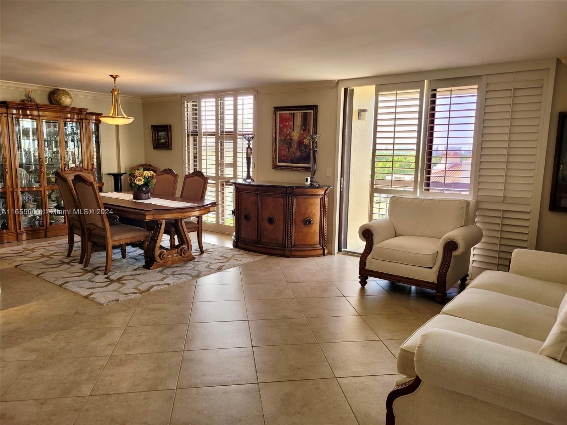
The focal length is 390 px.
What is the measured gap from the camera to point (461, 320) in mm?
2070

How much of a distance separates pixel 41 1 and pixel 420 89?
367 cm

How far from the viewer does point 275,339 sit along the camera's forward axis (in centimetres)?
283

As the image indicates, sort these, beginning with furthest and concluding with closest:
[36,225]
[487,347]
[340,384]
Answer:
[36,225] > [340,384] > [487,347]

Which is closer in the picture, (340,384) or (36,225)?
(340,384)

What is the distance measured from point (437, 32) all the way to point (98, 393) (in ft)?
10.8

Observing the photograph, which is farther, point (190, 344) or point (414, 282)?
point (414, 282)

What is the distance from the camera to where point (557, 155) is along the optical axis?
12.1 ft

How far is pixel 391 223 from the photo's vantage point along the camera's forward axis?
14.1 ft

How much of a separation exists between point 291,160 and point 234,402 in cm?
393

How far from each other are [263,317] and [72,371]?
1.40 meters

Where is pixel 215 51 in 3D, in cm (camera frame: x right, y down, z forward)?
(-63, -151, 364)

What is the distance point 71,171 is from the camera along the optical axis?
16.8 feet

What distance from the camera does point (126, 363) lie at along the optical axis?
97.3 inches

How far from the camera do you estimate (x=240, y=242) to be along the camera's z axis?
18.1 ft

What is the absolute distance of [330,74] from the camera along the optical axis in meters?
4.63

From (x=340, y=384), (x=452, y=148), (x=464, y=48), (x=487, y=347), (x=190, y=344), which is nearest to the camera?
(x=487, y=347)

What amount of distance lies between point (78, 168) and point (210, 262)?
7.59 feet

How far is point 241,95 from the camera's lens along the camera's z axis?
19.8 feet

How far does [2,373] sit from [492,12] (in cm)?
376

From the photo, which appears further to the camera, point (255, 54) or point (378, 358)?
point (255, 54)

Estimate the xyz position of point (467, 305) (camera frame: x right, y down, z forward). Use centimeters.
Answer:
(107, 54, 226)

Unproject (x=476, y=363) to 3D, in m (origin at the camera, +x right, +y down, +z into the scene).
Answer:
(0.72, 0.56, 1.45)
